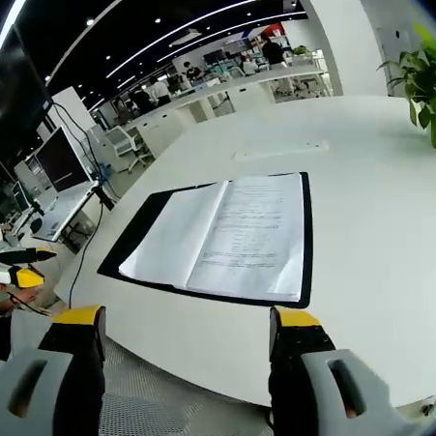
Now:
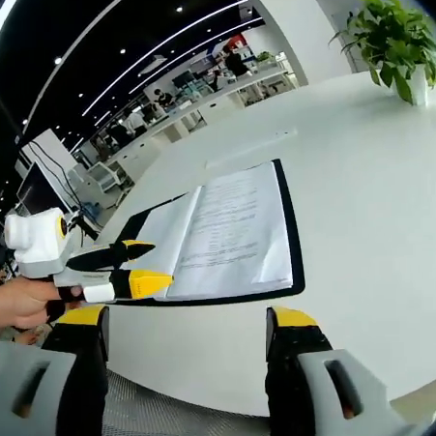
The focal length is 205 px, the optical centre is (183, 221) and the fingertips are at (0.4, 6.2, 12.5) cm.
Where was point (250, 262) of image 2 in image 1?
[268, 271]
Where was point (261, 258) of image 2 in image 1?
[278, 271]
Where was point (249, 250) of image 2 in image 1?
[269, 260]
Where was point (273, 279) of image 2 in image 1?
[285, 293]
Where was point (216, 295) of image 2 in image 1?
[233, 294]
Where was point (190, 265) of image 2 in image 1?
[212, 262]
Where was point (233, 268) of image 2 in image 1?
[252, 274]
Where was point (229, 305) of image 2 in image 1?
[242, 304]
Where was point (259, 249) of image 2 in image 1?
[278, 261]
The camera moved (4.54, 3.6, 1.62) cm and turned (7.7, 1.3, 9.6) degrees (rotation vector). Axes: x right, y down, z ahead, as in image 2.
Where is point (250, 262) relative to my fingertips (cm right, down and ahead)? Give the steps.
Match in image 1: (268, 271)
Lens distortion: too large to triangulate
Estimated depth ≈ 25.3 cm
Right of the camera ≈ 8.7 cm
Down from the camera ≈ 5.2 cm
Offset = (right, down, depth) - fingertips = (8.7, 5.2, 25.3) - (0.4, 6.2, 12.5) = (8.3, -1.0, 12.8) cm
Between the fingers? no
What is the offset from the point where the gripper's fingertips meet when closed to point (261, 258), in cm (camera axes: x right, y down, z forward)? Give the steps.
Match in image 1: (278, 271)
Lens distortion: too large to triangulate
Estimated depth ≈ 24.5 cm
Right of the camera ≈ 10.0 cm
Down from the camera ≈ 4.7 cm
Offset = (right, down, depth) - fingertips = (10.0, 4.7, 24.5) - (0.4, 6.2, 12.5) = (9.6, -1.5, 12.0) cm
Between the fingers? no
